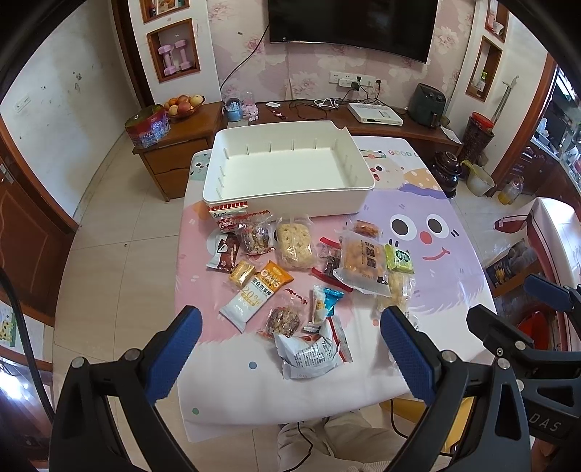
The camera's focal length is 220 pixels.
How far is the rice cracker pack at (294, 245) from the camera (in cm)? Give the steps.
Real span: about 9.4 cm
Edge pixels: (291, 218), (298, 271)
Span in the image = sqrt((298 - 291)^2 + (271 - 218)^2) = 53 px
Distance = focal length * real span / span in the image = 220 * 9.4 / 53 = 39.0 cm
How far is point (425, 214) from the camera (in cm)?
44.4
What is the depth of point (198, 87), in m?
1.04
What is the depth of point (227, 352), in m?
0.32
